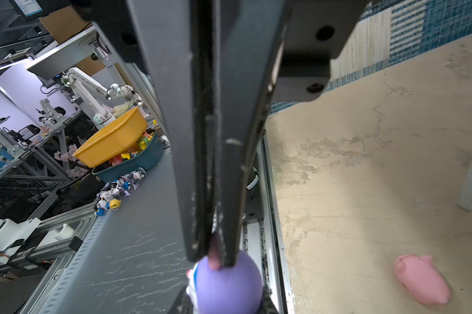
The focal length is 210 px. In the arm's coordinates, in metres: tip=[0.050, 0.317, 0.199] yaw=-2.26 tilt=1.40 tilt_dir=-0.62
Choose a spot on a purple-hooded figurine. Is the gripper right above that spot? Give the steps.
Purple-hooded figurine: at (228, 298)
Going straight down, the gripper lands at: (220, 298)
Error right in the picture ≈ 0.013 m
Error up in the picture ≈ -0.013 m
Picture right, in the arm's axes = (cos(yaw), sin(yaw)) = (cos(-2.26), sin(-2.26)) = (-0.636, -0.772)
Picture up, in the arm's axes = (-sin(yaw), cos(yaw)) = (0.772, -0.636)
Move = error right · picture right + error up · picture up = 0.013 · (-0.636, -0.772) + (-0.013) · (0.772, -0.636) = (-0.018, -0.002) m
Target = tip + move = (0.050, 0.317) + (-0.018, -0.002) = (0.032, 0.315) m
Distance to move = √((-0.018)² + (-0.002)²) = 0.018 m
Lined up (within 0.02 m)? 0.018 < 0.02, so yes
